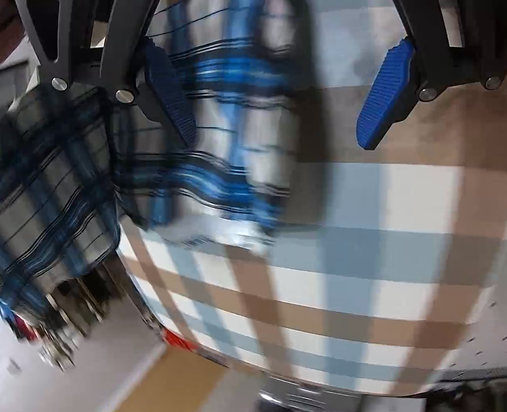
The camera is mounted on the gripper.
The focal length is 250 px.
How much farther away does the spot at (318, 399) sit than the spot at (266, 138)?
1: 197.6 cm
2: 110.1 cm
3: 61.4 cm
3
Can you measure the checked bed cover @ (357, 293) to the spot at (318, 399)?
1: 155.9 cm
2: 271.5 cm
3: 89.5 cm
3
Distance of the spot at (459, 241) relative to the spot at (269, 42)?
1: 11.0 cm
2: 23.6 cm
2
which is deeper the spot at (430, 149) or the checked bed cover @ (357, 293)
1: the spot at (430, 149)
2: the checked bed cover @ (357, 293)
2
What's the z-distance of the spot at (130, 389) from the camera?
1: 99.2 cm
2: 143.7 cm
2
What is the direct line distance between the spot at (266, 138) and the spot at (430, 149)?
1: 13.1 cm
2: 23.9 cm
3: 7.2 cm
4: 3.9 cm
1
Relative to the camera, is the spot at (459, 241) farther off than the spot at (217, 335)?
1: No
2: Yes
1
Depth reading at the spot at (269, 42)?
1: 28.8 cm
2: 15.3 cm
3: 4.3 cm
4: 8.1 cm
2
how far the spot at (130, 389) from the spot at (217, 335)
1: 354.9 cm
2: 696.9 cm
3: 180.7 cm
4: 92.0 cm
3
